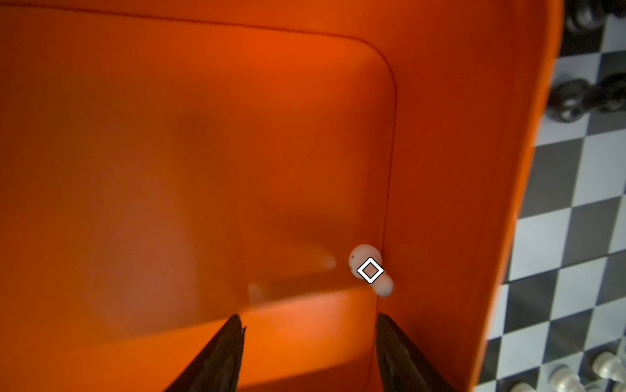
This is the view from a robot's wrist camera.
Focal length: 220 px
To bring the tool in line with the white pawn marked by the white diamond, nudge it right.
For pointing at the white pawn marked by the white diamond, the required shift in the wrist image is up.
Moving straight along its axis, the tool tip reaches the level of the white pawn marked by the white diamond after 1.0 centimetres.
